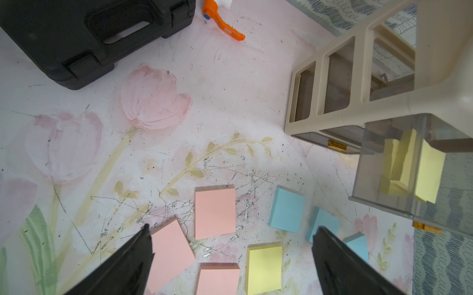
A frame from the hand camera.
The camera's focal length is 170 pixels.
Lateral offset, tool tip to the black case at (x=59, y=31)?
204 millimetres left
Lateral offset, tool tip to the orange lever at (x=209, y=13)?
45 millimetres left
After a 300 millimetres push forward along its pointing axis, is the end effector still shy of the black case at (x=59, y=31)? (yes/no)
no
How far in the gripper's pointing direction does the orange lever at (x=209, y=13) lie beyond the fingertips?
roughly 324 millimetres
Give the up/down error between the gripper's forward axis and the black case at (x=59, y=31), measured in the wrist camera view.
111 millimetres up
How much higher or lower than the tool line is the orange lever at (x=209, y=13), as seen by the wrist camera?
152 millimetres up
